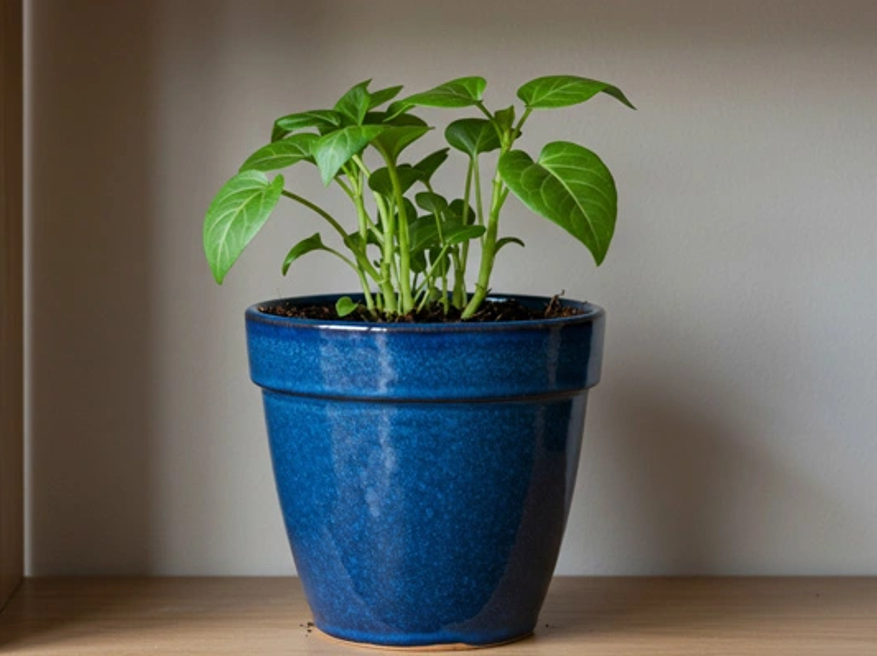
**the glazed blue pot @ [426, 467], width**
approx. 13.6 centimetres

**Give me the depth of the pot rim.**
approx. 85.0 centimetres

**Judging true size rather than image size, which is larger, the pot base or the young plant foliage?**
the young plant foliage

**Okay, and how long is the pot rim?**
approx. 15.6 centimetres

